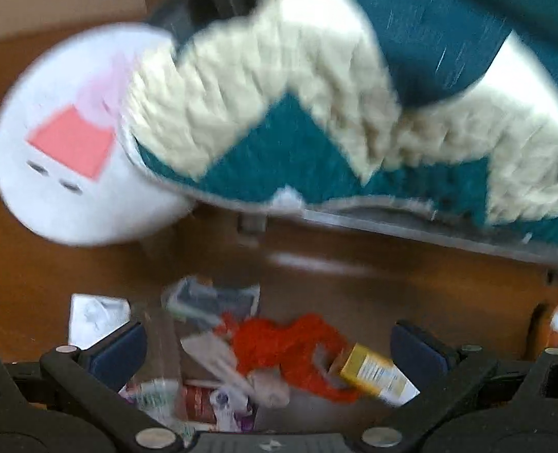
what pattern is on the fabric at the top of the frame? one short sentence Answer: It has big teal and cream zigzags.
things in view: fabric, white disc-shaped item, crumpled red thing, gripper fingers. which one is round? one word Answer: disc
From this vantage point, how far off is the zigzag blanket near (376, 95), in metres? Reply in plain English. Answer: Maybe 0.214 meters.
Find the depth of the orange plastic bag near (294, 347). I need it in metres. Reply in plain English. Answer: It's roughly 0.445 meters from the lens.
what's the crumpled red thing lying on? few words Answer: the brown floor
